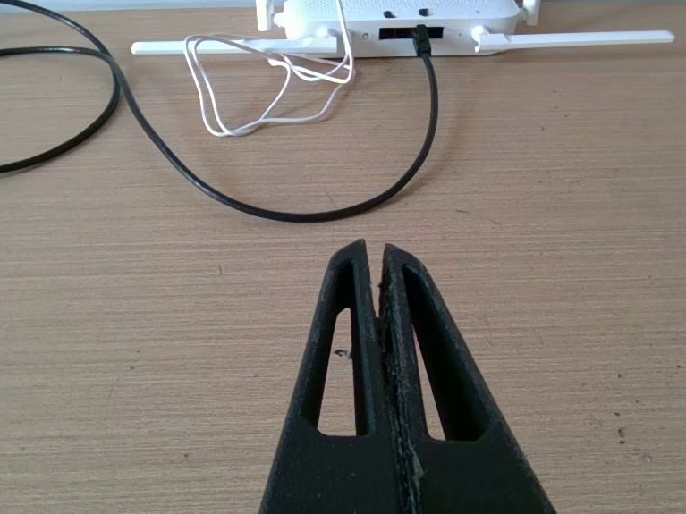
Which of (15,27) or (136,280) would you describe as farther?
(15,27)

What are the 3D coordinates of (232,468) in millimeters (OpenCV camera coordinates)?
(-51, 97, 261)

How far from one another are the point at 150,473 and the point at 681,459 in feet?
0.800

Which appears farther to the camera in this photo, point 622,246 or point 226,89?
point 226,89

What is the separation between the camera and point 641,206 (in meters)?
0.385

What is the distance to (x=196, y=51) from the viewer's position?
1.675 feet

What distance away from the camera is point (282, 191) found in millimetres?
399

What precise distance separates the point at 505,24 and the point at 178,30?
305mm

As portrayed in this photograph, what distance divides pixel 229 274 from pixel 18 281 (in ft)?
0.420

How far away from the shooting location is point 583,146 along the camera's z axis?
432 mm

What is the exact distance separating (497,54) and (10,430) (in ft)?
1.545

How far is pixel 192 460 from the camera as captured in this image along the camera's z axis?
10.38 inches

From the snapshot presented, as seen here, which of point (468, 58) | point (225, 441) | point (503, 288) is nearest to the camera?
point (225, 441)

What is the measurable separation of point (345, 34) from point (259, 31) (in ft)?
0.376

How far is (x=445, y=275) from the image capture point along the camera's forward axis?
13.57 inches

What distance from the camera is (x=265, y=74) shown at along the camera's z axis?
1.663ft

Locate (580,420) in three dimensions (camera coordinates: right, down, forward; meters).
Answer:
(0.114, 0.079, 0.279)

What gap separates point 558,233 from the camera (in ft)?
1.213

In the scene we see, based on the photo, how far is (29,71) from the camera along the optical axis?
514mm

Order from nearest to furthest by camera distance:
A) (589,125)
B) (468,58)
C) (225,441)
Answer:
(225,441)
(589,125)
(468,58)

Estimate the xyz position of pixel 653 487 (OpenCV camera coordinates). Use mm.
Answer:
(137, 103, 256)

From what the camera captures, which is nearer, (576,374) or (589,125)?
(576,374)
